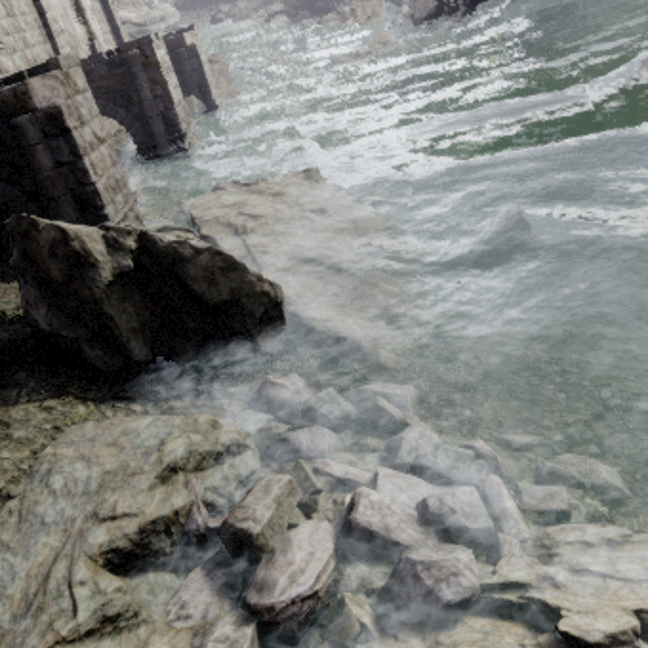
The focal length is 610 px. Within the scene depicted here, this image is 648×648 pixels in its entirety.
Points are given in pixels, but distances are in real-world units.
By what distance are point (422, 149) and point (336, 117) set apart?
6920mm

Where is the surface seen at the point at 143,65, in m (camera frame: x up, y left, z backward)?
(8.20, 5.87, -19.99)

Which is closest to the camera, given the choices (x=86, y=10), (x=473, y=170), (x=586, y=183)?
(x=586, y=183)

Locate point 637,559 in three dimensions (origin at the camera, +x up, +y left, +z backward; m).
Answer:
(-1.85, -2.41, -4.84)

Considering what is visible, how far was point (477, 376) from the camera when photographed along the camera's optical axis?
812 centimetres

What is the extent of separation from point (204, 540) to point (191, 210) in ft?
30.4

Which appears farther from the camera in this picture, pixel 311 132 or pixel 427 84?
pixel 427 84

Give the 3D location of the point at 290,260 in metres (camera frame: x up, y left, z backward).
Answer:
(1.07, 0.63, -10.79)

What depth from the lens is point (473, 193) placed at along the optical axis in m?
13.5

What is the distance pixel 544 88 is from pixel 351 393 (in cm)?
1797

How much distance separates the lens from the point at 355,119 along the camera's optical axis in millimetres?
23055

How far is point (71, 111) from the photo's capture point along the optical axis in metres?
11.6

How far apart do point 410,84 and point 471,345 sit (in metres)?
20.9

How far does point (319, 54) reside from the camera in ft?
120

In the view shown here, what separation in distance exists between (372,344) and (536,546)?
3.86 meters

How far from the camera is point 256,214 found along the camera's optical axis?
490 inches

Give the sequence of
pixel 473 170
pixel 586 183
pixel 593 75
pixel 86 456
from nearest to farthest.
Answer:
pixel 86 456 → pixel 586 183 → pixel 473 170 → pixel 593 75

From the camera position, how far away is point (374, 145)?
19724mm

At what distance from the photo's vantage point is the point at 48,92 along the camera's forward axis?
11295 mm

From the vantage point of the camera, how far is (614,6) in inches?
1023

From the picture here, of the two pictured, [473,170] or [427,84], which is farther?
[427,84]

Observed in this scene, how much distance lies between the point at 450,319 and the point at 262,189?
6060 mm

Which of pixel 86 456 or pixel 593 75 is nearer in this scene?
pixel 86 456
